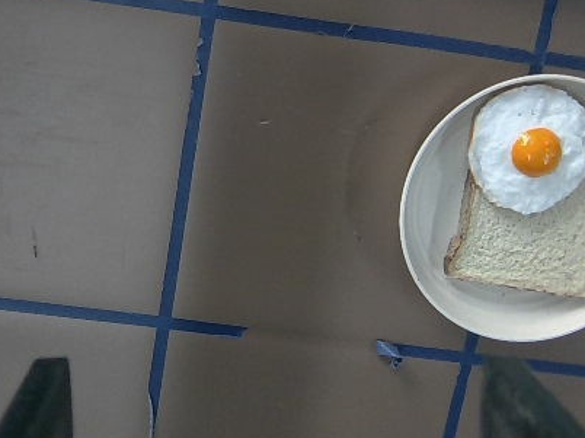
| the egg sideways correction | right by 8 inches |
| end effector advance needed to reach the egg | 12 inches |
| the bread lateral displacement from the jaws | right by 9 inches |
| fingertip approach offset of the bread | 13 inches |
